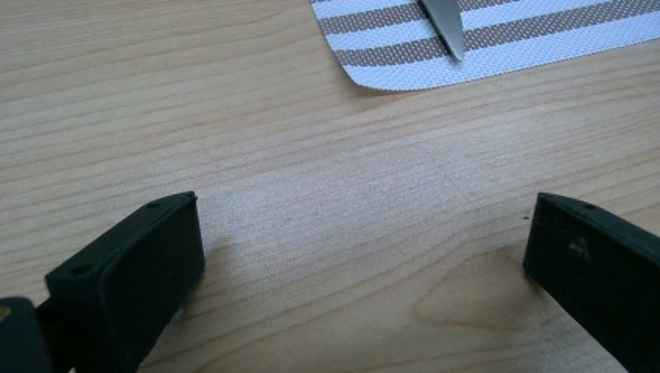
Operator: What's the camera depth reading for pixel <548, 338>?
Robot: 89 mm.
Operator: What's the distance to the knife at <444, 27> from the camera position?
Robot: 135 mm.
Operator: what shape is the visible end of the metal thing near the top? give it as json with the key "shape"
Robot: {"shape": "tapered"}
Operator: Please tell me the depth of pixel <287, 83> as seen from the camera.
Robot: 128 mm.
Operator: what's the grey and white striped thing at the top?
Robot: a woven placemat
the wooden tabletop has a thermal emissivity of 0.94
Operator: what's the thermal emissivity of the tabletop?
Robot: the tabletop's thermal emissivity is 0.94.
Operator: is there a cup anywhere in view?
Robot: no, there's no cup in view.
